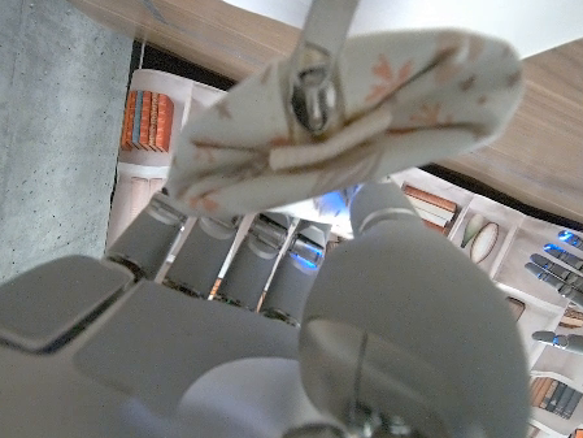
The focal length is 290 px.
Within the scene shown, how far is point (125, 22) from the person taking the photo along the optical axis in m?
0.514

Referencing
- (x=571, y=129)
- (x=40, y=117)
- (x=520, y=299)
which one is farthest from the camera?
(x=520, y=299)

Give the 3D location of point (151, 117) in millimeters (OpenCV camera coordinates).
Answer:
(-294, -194, 597)

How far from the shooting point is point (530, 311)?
2.608ft

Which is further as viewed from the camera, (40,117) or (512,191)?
(512,191)

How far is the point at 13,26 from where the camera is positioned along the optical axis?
449 mm

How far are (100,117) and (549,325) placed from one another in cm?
130.5

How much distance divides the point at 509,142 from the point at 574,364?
856 millimetres

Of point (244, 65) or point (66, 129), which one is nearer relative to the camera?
point (244, 65)

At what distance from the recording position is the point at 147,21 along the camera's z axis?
1.489 ft

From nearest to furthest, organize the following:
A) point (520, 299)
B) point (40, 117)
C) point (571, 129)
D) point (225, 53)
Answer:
point (571, 129) → point (225, 53) → point (40, 117) → point (520, 299)

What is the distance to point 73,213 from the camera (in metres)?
0.753

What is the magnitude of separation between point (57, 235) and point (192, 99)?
47.7 centimetres

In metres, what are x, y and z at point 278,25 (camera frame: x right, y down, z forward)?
(-0.013, -0.173, 0.287)

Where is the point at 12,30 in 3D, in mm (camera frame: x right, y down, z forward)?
(-442, -274, 448)

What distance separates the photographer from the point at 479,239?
75.7 centimetres

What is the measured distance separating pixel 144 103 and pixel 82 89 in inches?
7.40

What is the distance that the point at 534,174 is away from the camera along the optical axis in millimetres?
463

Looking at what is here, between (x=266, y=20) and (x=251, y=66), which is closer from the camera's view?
(x=266, y=20)

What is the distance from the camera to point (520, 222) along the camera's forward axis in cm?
77.1

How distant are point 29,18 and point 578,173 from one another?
0.838 metres

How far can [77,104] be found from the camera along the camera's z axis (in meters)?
0.649

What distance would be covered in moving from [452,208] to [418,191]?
92mm
